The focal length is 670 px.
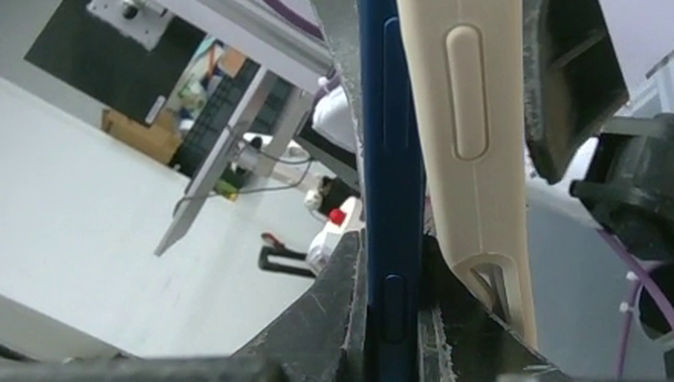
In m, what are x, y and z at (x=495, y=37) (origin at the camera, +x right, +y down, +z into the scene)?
(0.019, -0.019, 0.078)

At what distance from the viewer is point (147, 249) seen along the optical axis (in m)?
2.809

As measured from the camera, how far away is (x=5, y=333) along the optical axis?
258.3 centimetres

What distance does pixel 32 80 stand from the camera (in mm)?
3050

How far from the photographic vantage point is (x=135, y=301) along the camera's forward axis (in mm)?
2660

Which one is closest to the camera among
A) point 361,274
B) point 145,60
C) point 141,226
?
point 361,274

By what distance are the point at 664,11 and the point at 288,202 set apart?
2686 millimetres

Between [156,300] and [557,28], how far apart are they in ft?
8.723

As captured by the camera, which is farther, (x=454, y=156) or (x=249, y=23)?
(x=249, y=23)

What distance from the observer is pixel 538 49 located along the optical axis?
0.170 metres

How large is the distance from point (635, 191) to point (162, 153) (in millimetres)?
2894

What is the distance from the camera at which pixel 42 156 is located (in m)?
2.820

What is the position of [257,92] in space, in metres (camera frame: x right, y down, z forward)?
(-0.135, -0.171, 1.162)

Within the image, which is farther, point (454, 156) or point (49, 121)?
point (49, 121)

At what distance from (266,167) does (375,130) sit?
1.149 metres

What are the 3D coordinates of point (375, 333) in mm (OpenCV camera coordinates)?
(5, 19, 89)

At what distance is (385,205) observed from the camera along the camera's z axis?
98mm

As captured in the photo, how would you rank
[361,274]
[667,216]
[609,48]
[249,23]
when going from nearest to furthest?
1. [361,274]
2. [609,48]
3. [667,216]
4. [249,23]

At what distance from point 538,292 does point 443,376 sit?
2.213 feet

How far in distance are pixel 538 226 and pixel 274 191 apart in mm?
2579

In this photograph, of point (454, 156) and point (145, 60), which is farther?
point (145, 60)

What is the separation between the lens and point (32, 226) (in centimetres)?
264.0

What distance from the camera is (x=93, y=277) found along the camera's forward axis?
2638 millimetres
